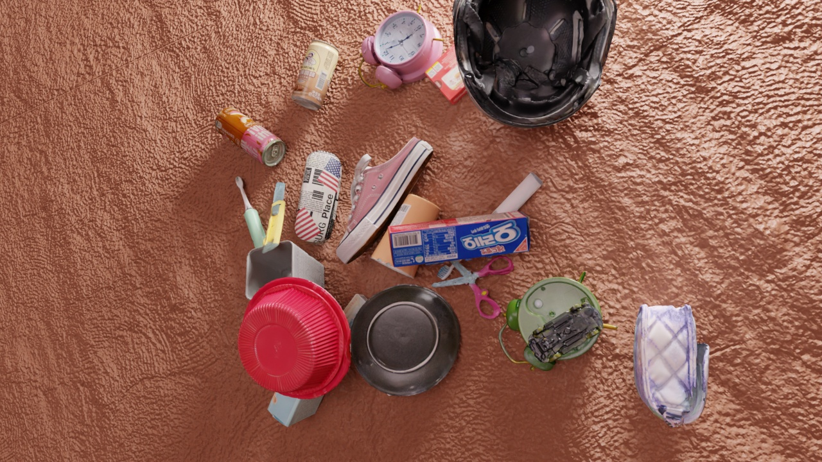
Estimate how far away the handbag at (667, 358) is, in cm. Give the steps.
Edges: (672, 306), (672, 427)
Real span parallel to the image plane ≈ 14.9 cm
Span in the image = 427 − 306 = 121 px
Focal length ≈ 590 px
Depth = focal length × real span / span in the image = 590 × 14.9 / 121 = 72.7 cm
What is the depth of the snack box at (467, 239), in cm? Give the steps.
Edges: (390, 248), (529, 231)
Real span parallel to the image plane ≈ 21.0 cm
Span in the image = √((529 − 390)² + (248 − 231)²) = 140 px
Depth = focal length × real span / span in the image = 590 × 21.0 / 140 = 88.5 cm
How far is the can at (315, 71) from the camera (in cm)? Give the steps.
Edges: (326, 42), (304, 107)
Real span parallel to the image plane ≈ 12.6 cm
Span in the image = √((326 − 304)² + (107 − 42)²) = 69 px
Depth = focal length × real span / span in the image = 590 × 12.6 / 69 = 107.7 cm
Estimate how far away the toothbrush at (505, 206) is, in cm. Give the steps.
Edges: (538, 176), (440, 278)
Real span parallel to the image plane ≈ 22.3 cm
Span in the image = √((538 − 440)² + (278 − 176)²) = 141 px
Depth = focal length × real span / span in the image = 590 × 22.3 / 141 = 93.3 cm
